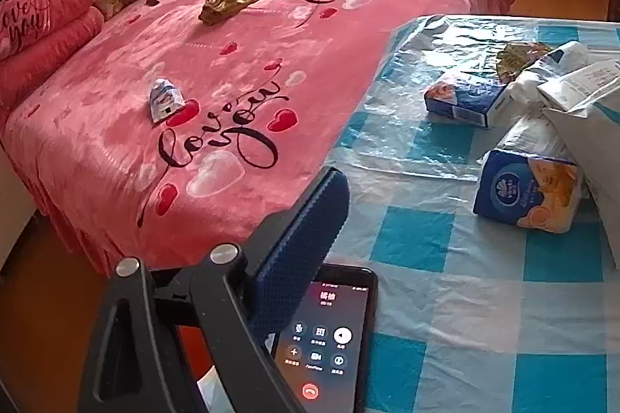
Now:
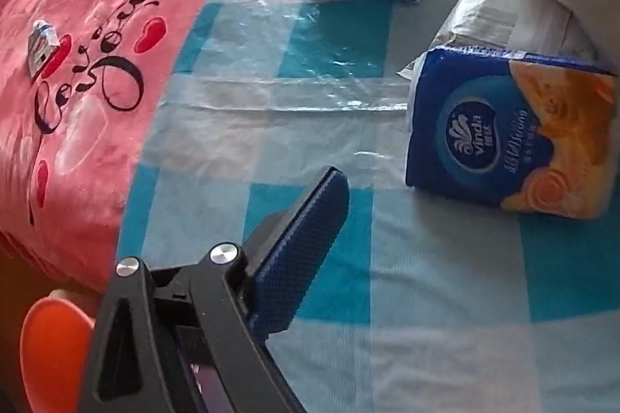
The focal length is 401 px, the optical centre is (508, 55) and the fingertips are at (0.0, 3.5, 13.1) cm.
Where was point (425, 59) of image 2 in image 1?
[489, 154]
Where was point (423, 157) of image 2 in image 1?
[482, 199]
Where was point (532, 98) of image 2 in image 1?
[536, 174]
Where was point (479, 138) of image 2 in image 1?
[510, 190]
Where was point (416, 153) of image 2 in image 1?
[479, 197]
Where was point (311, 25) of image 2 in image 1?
[427, 134]
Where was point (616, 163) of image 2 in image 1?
[575, 207]
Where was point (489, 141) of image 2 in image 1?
[514, 192]
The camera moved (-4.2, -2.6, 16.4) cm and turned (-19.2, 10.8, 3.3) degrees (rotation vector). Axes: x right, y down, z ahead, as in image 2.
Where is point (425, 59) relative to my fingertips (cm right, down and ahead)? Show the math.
Match in image 1: (489, 154)
Lens distortion: too large to triangulate
Depth ≈ 14.8 cm
Right of the camera = (x - centre x) · depth / focal length = (425 - 508) · 14.8 / 401 = -3.1 cm
Down from the camera = (y - centre y) · depth / focal length = (59 - 55) · 14.8 / 401 = 0.1 cm
Offset = (right, down, depth) - fingertips = (-3.1, 0.1, 14.8) - (0.0, 3.5, 13.1) = (-3.1, -3.4, 1.7) cm
Between the fingers? no
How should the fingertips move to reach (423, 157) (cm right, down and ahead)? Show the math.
Match in image 1: (482, 199)
Lens distortion: too large to triangulate
Depth ≈ 14.1 cm
Right of the camera ≈ -3.1 cm
Down from the camera ≈ 3.7 cm
Offset = (right, down, depth) - fingertips = (-3.1, 3.7, 14.1) - (0.0, 3.5, 13.1) = (-3.1, 0.2, 1.0) cm
Between the fingers? maybe
